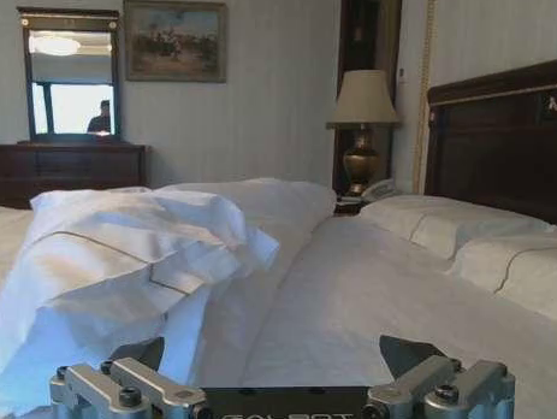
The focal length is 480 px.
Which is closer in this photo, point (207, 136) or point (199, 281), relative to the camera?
point (199, 281)

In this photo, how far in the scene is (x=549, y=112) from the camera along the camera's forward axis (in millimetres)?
1667

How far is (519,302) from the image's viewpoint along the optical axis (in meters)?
1.081

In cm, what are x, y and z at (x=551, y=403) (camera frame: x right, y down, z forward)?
(36.9, 26.3, 64.8)

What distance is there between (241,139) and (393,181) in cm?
154.0

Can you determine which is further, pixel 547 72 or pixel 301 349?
pixel 547 72

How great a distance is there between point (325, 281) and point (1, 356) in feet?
2.898

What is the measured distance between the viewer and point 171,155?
12.971 feet

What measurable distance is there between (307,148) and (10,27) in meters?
2.533

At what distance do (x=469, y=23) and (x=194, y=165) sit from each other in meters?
2.412

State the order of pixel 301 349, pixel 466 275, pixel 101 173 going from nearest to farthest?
pixel 301 349
pixel 466 275
pixel 101 173

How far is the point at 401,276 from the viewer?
1.285 meters

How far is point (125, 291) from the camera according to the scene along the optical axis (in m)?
0.426

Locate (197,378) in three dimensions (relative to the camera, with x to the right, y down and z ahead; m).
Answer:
(-0.092, 0.193, 0.528)

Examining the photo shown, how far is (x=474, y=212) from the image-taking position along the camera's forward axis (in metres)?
1.754

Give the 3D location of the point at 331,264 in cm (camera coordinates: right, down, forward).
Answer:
(15.4, 16.2, 140.1)

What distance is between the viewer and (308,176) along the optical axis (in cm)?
420.1

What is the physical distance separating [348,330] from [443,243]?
2.518 feet

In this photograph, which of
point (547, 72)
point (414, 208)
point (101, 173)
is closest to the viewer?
point (547, 72)

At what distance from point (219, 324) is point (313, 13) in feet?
12.486

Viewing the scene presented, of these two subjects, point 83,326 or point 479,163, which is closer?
point 83,326

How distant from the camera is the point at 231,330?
678 mm

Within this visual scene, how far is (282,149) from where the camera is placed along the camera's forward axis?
162.11 inches
